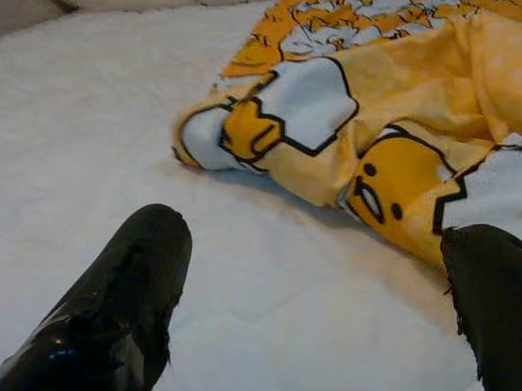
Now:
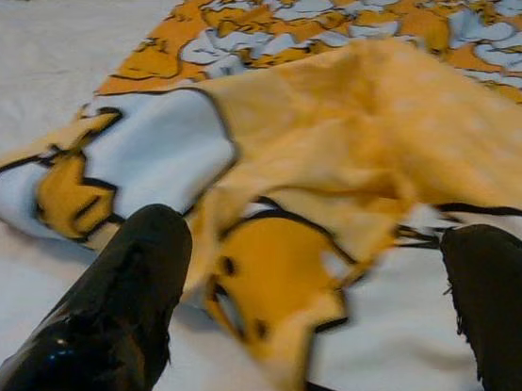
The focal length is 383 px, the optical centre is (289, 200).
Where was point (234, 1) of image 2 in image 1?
[318, 2]
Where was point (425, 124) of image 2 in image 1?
[516, 76]
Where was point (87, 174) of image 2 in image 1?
[262, 111]
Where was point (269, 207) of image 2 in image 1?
[397, 131]
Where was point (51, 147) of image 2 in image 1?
[228, 98]
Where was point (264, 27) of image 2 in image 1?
[349, 23]
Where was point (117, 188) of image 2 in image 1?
[283, 121]
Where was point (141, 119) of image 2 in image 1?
[291, 77]
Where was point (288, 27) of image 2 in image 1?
[372, 21]
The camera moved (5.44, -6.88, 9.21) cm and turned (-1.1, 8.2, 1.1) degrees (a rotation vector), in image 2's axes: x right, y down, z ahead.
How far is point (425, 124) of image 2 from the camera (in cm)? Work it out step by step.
In image 1: (516, 76)
Lens distortion: small
Without the rotation = (516, 76) rotated by (1.1, -8.2, -1.1) degrees = (446, 73)
Shift in y = 73 − 124 = -51 px
Pixels from centre = 73 − 200 = -127 px
Depth = (focal length × move down − pixels from centre × move ahead) ÷ shift = (383 × (-6.88) − (-127) × 9.21) ÷ (-51) = (-2635.04 − (-1169.67)) ÷ (-51) = -1465.37 ÷ (-51) = 28.7 cm
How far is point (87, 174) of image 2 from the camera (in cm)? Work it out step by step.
In image 1: (262, 111)
Lens distortion: small
Without the rotation = (262, 111) rotated by (1.1, -8.2, -1.1) degrees = (204, 102)
Shift in x = 204 − 87 = 117 px
Pixels from centre = 204 − 289 = -85 px
Depth = (focal length × move right − pixels from centre × move ahead) ÷ shift = (383 × 5.44 − (-85) × 9.21) ÷ 117 = (2083.52 − (-782.85)) ÷ 117 = 2866.37 ÷ 117 = 24.5 cm
